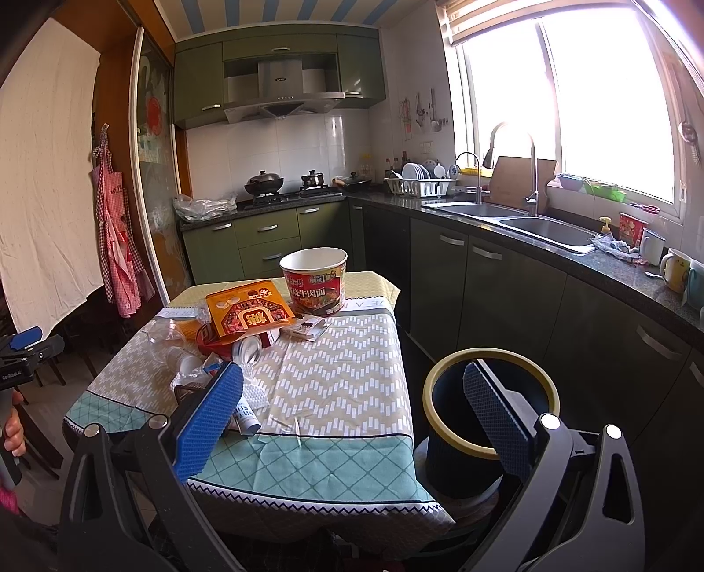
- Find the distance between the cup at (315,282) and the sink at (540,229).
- 99.3 cm
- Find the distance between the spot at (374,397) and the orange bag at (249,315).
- 21.7 cm
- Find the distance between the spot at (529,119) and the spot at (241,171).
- 223.2 cm
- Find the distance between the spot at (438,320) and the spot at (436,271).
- 23.3 cm
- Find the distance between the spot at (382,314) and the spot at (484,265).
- 50.6 cm
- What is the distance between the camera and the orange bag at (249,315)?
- 39.0 cm
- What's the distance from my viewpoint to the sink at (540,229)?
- 91.3 cm
